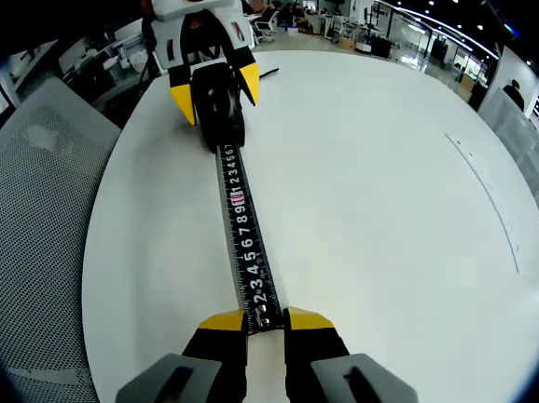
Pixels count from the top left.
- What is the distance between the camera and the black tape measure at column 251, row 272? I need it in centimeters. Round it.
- 13 cm
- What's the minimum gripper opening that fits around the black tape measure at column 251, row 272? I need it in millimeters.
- 24 mm
